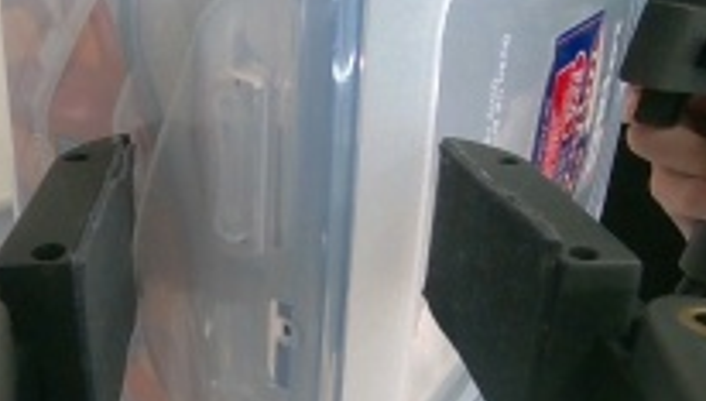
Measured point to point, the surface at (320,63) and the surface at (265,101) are 9 millimeters apart.
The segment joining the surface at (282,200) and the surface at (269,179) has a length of 3 millimeters.
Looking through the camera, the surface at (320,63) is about 93 millimeters away.
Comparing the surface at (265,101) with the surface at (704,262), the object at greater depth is the surface at (704,262).
